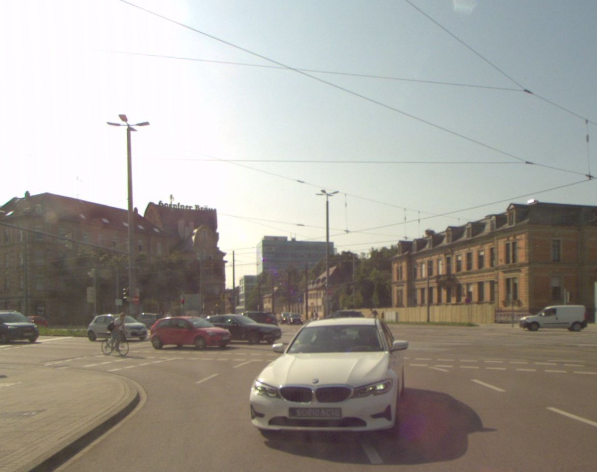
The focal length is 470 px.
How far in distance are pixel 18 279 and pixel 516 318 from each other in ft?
219

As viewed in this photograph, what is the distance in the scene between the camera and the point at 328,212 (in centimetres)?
5113

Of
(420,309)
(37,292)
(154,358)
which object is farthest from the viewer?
(37,292)

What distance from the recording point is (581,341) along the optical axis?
21.8 m

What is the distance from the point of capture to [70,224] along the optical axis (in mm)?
72280

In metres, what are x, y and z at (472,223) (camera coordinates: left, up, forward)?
(-23.51, 1.31, 63.96)

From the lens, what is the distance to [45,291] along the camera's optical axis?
67.8 m

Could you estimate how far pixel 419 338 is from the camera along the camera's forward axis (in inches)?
1002

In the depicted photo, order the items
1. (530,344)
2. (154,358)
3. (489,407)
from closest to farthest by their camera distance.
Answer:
1. (489,407)
2. (154,358)
3. (530,344)

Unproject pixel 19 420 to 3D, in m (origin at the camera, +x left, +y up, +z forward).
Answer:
(4.43, -2.95, 7.32)

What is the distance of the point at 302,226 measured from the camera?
880 inches

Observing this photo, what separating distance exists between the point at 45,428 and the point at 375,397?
4.78 meters

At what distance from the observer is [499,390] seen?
29.3 feet

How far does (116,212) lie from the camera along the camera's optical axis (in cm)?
8315

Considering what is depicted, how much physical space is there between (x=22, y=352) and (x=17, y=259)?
54.6m

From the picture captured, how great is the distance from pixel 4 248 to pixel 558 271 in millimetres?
74921

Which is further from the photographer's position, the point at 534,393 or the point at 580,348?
the point at 580,348

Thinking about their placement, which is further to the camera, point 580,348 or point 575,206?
point 575,206

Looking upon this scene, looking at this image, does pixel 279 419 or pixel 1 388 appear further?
pixel 1 388

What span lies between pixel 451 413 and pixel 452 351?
11.2 meters

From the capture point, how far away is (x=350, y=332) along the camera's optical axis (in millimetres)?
7559

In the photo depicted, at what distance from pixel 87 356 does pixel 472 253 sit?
54987 millimetres

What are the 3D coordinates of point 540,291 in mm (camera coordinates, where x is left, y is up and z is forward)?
(-27010, -6248, 51113)
